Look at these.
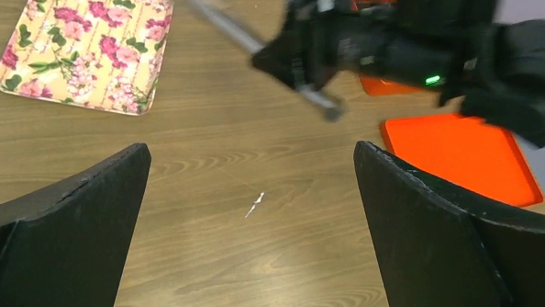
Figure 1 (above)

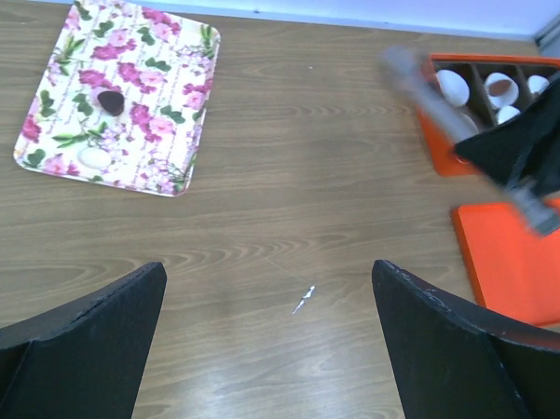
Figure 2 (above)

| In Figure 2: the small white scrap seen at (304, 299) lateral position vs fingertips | Right by 45mm. |
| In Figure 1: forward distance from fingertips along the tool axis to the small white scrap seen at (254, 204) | 144mm. |
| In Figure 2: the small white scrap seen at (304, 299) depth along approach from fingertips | 148mm. |
